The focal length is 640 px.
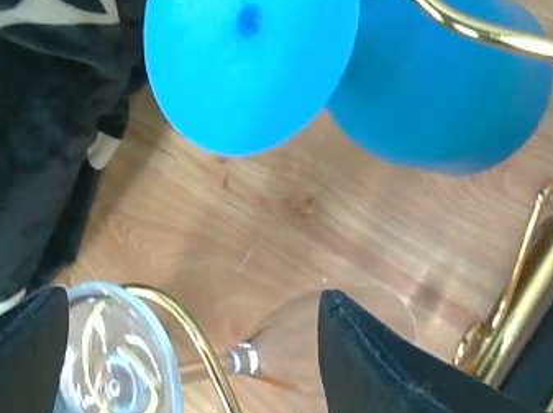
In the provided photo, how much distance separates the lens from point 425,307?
1.399 ft

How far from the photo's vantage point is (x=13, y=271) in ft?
1.835

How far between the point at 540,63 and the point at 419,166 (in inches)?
2.57

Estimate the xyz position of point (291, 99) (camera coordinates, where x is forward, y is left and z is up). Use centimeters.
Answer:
(16.9, -0.4, 2.8)

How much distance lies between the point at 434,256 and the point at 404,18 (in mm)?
229

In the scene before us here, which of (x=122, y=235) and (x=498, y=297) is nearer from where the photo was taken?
(x=498, y=297)

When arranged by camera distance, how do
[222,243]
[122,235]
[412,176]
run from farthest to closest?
1. [122,235]
2. [222,243]
3. [412,176]

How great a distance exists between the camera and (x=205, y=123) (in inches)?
7.29

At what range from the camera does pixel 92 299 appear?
0.200 meters

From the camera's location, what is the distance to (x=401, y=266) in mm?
437

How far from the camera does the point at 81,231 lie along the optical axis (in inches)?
23.61

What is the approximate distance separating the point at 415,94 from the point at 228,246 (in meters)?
0.301

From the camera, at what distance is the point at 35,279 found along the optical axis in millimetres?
608

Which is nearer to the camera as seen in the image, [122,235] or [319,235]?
[319,235]

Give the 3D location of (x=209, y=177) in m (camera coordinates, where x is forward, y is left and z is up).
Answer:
(0.528, 0.056, 0.024)

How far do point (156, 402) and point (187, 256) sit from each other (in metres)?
0.343

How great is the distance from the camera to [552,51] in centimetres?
14.0

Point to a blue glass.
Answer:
[248, 13]
